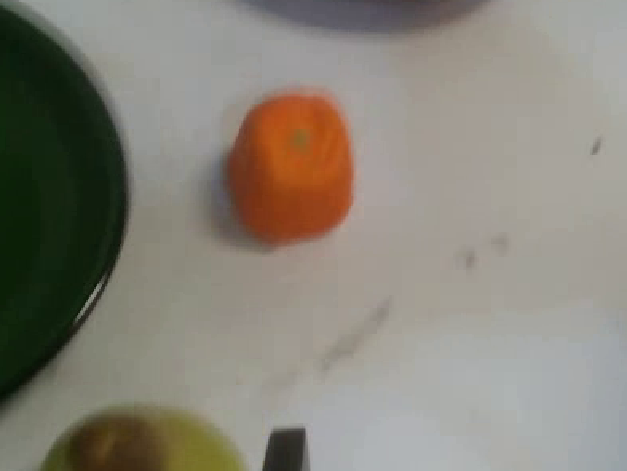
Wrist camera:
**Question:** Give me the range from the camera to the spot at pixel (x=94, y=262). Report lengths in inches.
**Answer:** 16.3 inches or so.

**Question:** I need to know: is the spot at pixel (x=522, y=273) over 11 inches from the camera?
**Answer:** Yes

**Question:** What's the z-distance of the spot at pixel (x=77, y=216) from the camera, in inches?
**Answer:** It's roughly 16.9 inches from the lens.

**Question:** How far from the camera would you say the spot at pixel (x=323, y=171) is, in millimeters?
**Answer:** 429 millimeters.

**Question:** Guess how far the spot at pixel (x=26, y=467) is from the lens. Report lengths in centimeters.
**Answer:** 39.2 centimeters, roughly.

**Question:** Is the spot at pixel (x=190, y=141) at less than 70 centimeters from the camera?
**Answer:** Yes

